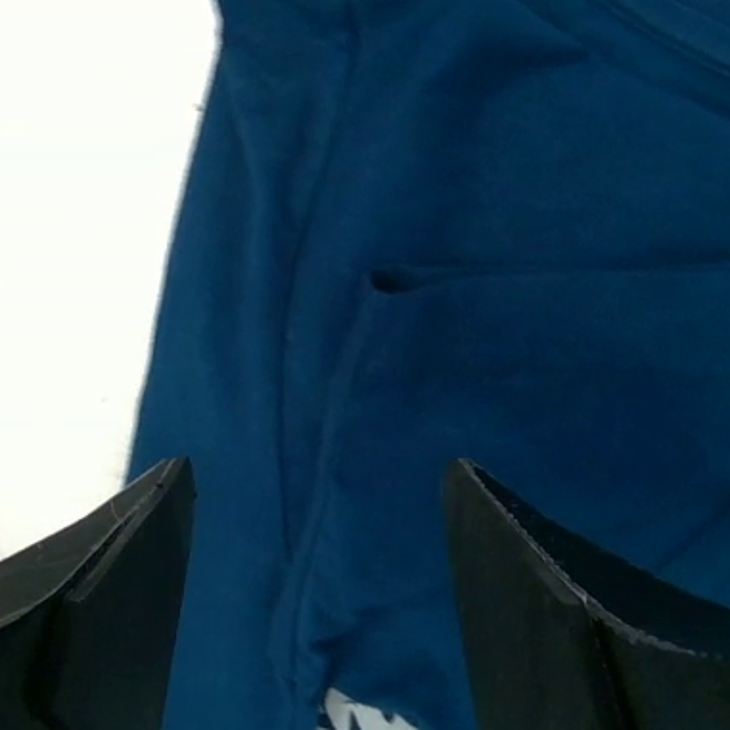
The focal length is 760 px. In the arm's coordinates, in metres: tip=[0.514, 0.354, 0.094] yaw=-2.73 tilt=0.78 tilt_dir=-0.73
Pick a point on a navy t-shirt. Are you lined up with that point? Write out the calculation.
Navy t-shirt: at (615, 345)
Spot straight below the gripper: (405, 405)
Error right in the image: about 0.053 m
Error up in the image: about 0.018 m
Image right, in the arm's axes = (cos(yaw), sin(yaw)) = (cos(-2.73), sin(-2.73)) = (-0.916, -0.400)
Image up, in the arm's axes = (-sin(yaw), cos(yaw)) = (0.400, -0.916)
Move = error right * image right + error up * image up = 0.053 * (-0.916, -0.400) + 0.018 * (0.400, -0.916) = (-0.041, -0.038) m
Target = tip + move = (0.514, 0.354) + (-0.041, -0.038) = (0.473, 0.316) m
Length of the move = sqrt((-0.041)^2 + (-0.038)^2) = 0.056 m
Lined up (within 0.02 m)? 0.056 >= 0.02, so no
